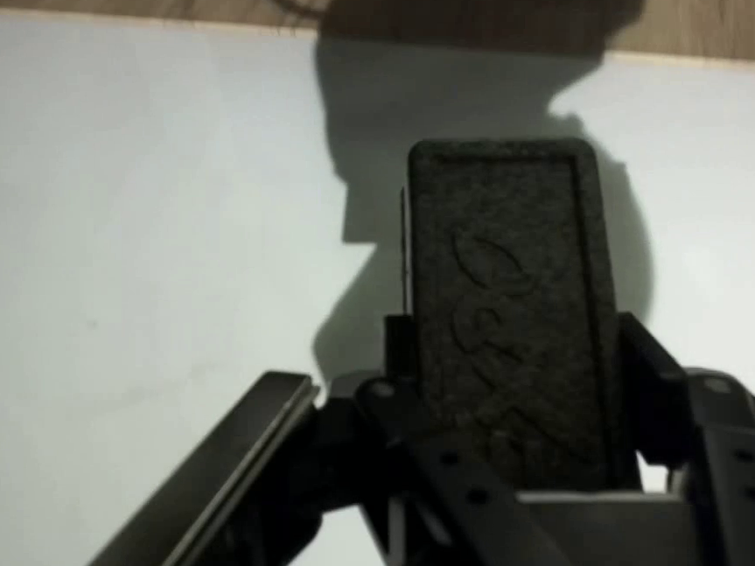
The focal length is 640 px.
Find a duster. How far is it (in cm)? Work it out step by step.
Pixel: (515, 209)
Edge pixels: (415, 329), (615, 303)
Apparent size = √((615 - 415)² + (329 - 303)²) = 202 px
Real size ≈ 4.9 cm
Depth = focal length · real size / apparent size = 640 · 4.9 / 202 = 15.5 cm
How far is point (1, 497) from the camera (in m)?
0.299
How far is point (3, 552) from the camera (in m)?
0.284
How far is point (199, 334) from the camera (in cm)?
34.2
